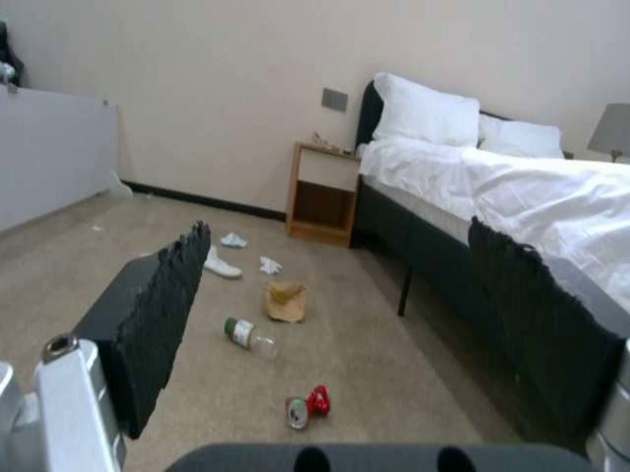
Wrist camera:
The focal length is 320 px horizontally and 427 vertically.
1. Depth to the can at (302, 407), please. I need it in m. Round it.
I'd say 0.7 meters.
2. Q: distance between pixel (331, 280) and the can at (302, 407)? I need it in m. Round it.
Best guess: 0.8 meters.
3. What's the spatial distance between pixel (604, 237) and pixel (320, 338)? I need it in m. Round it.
I get 0.8 meters.
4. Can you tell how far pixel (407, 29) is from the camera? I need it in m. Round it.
Roughly 2.2 meters from the viewpoint.
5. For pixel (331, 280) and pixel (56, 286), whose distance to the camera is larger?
Pixel (331, 280) is further.
